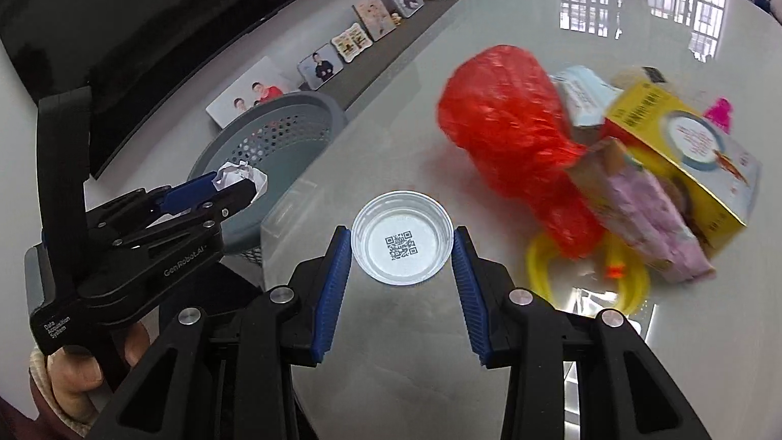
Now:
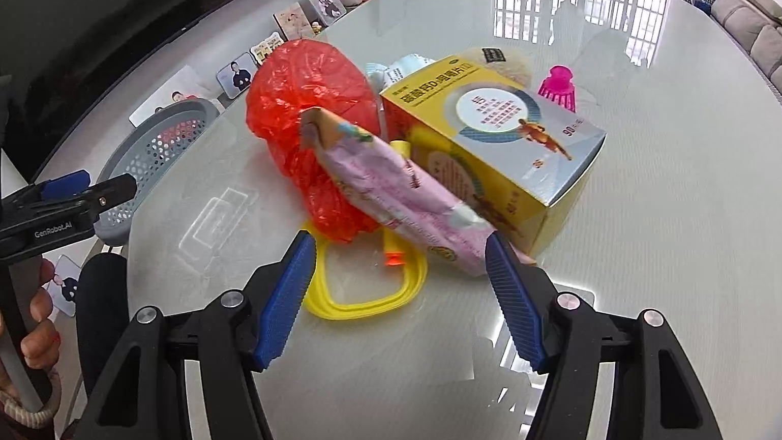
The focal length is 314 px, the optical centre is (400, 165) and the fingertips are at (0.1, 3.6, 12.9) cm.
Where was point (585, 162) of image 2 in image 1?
[754, 188]
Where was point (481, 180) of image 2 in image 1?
[692, 201]
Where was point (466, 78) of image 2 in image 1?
[663, 105]
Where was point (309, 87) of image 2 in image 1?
[537, 101]
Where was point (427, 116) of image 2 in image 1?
[652, 141]
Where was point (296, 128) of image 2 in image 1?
[538, 146]
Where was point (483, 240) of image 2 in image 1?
[692, 252]
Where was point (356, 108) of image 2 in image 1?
[560, 121]
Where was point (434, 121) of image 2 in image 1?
[660, 148]
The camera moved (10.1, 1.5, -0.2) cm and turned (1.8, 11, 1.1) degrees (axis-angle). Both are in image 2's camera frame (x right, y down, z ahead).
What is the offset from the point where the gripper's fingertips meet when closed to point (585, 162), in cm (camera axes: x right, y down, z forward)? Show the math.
In image 1: (754, 188)
Lens distortion: too large to triangulate
Estimated depth ≈ 12.8 cm
Right of the camera ≈ 8.6 cm
Down from the camera ≈ -0.1 cm
Offset = (right, down, depth) - fingertips = (8.6, -0.1, 12.8) - (0.1, 3.6, 12.9) = (8.5, -3.7, -0.1) cm
Between the fingers? no
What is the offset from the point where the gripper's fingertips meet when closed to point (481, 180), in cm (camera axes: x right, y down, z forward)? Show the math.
In image 1: (692, 201)
Lens distortion: too large to triangulate
Estimated depth ≈ 14.7 cm
Right of the camera = (x - centre x) × depth / focal length = (481 - 400) × 14.7 / 314 = 3.8 cm
Down from the camera = (y - centre y) × depth / focal length = (180 - 165) × 14.7 / 314 = 0.7 cm
Offset = (right, down, depth) - fingertips = (3.8, 0.7, 14.7) - (0.1, 3.6, 12.9) = (3.7, -2.9, 1.8) cm
Between the fingers? no
